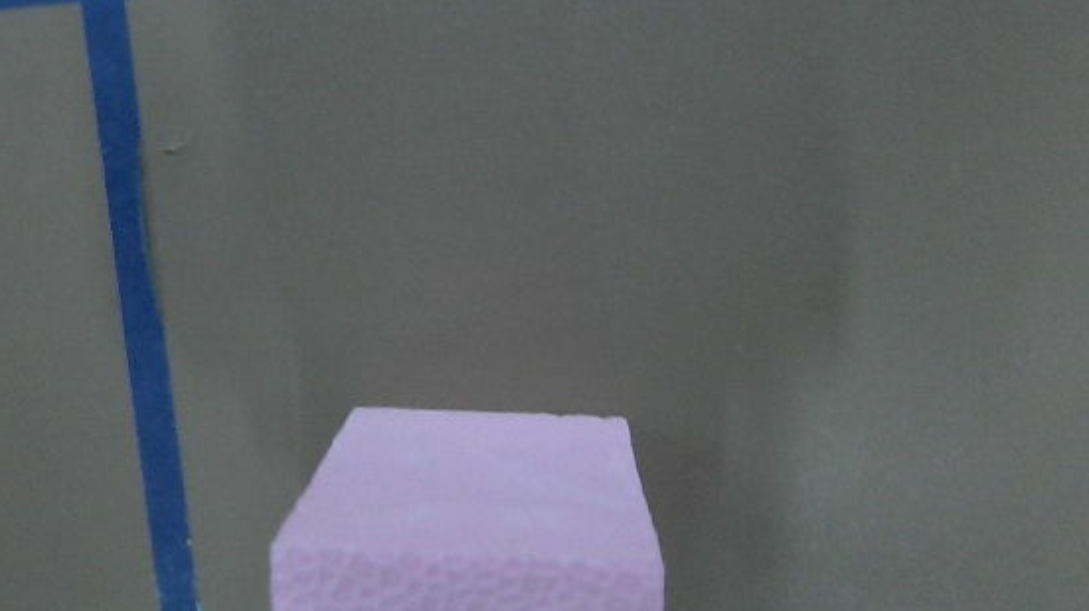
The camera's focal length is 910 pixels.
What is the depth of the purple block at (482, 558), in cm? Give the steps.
Physical size ~ 6.1 cm
Edge pixels: (271, 558), (661, 558)
Size in pixels = 661 - 271 = 390 px
Distance = focal length * physical size / size in pixels = 910 * 6.1 / 390 = 14.2 cm
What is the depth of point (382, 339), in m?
0.20
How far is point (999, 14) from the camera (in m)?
0.18
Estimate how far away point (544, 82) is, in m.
0.19
